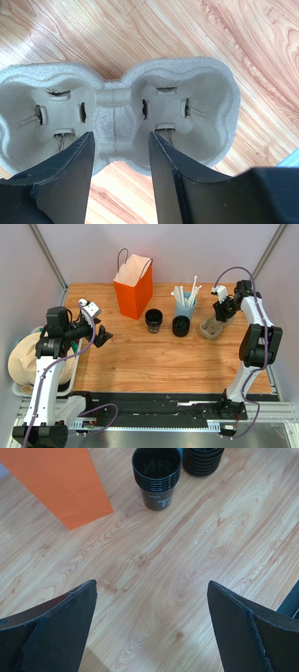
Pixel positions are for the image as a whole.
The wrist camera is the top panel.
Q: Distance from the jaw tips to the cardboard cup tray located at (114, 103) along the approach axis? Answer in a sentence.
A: Projected onto the approach axis, the distance from the fingertips to the cardboard cup tray located at (114, 103) comes to 1.2 in.
